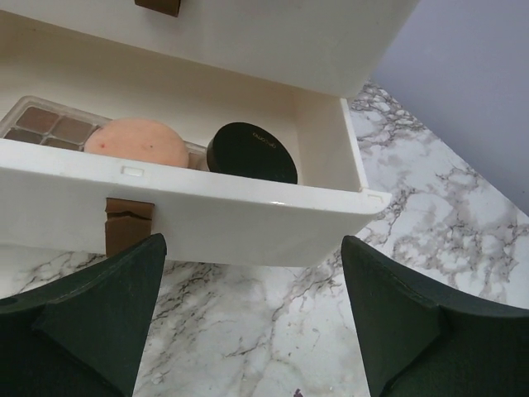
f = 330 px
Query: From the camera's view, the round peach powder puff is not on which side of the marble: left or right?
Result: Right
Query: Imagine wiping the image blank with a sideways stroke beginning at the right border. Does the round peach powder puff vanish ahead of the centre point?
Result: No
